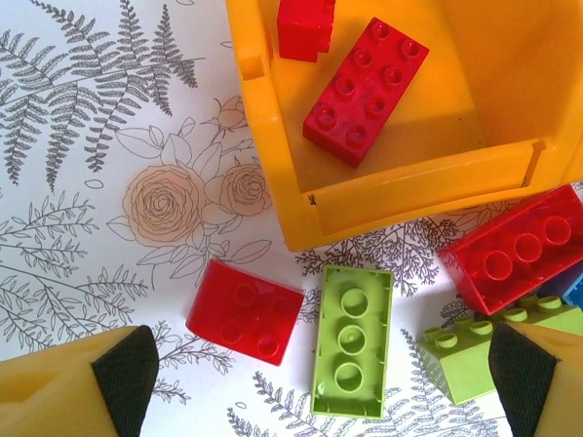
Input: If the red lego seen at <241, 312>'s image x-coordinate (increasing rightward) were mistakenly reported using the lime green brick seen at <356, 300>'s, would the value be too large or too small?
Output: too large
Input: If the camera were level and pointing due north, would the orange-yellow plastic bin seen at <488, 125> be toward the west or east?
Output: east
Input: Is it false that the orange-yellow plastic bin seen at <488, 125> sits right of the photo's centre?
Output: no
